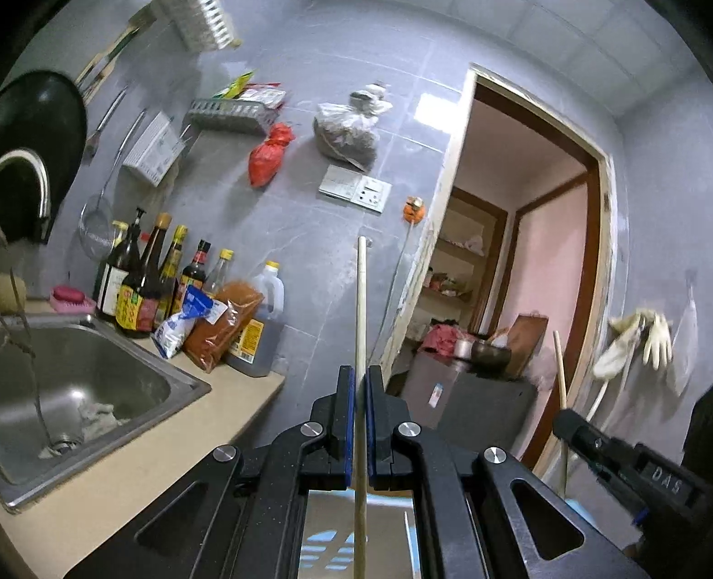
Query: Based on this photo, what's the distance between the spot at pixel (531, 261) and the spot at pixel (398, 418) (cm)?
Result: around 188.9 centimetres
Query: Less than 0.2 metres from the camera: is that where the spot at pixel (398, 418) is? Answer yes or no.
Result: yes
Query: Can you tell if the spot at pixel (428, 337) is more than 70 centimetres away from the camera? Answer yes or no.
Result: yes
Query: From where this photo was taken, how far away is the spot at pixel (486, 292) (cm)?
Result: around 196.1 centimetres
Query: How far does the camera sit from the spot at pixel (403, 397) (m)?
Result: around 1.438 metres
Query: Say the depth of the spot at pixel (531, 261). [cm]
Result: around 158.2 centimetres
